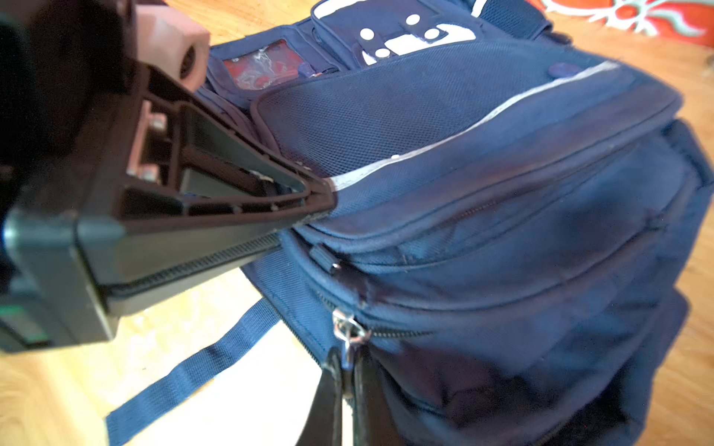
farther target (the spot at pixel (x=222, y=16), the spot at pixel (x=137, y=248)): the spot at pixel (x=222, y=16)
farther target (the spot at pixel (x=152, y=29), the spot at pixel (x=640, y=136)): the spot at pixel (x=640, y=136)
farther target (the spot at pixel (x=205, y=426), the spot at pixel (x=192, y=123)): the spot at pixel (x=205, y=426)
